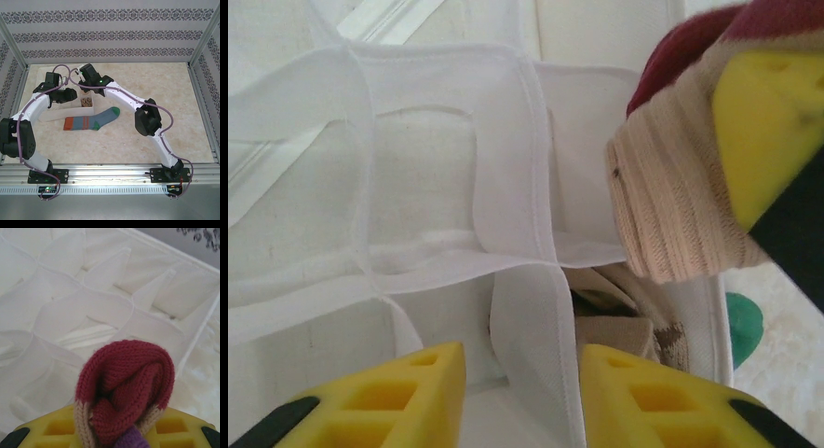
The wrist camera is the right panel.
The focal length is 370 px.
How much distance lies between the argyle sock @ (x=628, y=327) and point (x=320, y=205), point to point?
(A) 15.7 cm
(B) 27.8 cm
(A)
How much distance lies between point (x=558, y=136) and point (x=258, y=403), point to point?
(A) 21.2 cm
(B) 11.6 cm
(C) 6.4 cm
(A)
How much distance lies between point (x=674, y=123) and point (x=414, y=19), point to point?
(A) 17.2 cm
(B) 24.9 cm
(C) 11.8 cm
(A)
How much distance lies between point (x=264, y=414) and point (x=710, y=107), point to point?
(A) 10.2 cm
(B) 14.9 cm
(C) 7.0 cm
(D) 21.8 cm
(D)
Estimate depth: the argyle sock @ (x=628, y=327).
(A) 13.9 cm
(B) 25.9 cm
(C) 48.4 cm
(A)
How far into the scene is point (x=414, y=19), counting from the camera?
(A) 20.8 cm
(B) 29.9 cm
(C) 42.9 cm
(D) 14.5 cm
(A)
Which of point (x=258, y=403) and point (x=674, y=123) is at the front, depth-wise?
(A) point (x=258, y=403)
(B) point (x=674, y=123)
(B)
